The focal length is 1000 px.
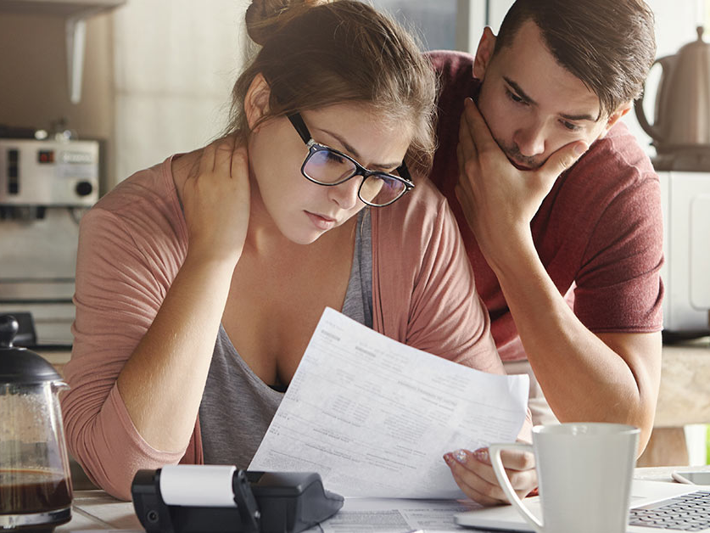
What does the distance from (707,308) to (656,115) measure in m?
0.46

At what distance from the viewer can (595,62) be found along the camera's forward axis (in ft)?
4.00

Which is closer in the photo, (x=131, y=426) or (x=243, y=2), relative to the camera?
(x=131, y=426)

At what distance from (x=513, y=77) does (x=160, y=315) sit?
1.77 feet

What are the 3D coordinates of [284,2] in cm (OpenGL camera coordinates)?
(-9, 34, -129)

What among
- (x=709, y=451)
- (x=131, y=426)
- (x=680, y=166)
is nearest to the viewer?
(x=131, y=426)

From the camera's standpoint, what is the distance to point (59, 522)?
862 millimetres

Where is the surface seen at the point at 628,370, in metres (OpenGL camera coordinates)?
(0.36, -0.14, -1.31)

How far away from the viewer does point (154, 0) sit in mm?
4018

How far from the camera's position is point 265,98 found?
1.20 m

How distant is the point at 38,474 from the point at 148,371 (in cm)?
22

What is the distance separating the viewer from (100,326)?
3.69ft

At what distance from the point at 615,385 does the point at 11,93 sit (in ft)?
10.9

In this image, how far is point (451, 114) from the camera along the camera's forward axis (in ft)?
4.95

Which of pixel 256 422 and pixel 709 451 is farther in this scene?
pixel 709 451

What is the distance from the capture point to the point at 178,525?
842 millimetres

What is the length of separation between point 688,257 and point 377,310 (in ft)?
3.80

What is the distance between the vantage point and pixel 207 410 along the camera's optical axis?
1.26 metres

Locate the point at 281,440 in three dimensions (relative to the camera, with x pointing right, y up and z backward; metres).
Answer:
(-0.08, -0.19, -1.09)

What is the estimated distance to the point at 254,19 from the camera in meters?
1.32

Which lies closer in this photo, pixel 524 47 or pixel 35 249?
pixel 524 47

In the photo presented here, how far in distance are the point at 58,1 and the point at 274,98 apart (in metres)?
2.49

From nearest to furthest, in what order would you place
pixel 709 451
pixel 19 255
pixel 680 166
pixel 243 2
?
pixel 243 2 < pixel 680 166 < pixel 19 255 < pixel 709 451
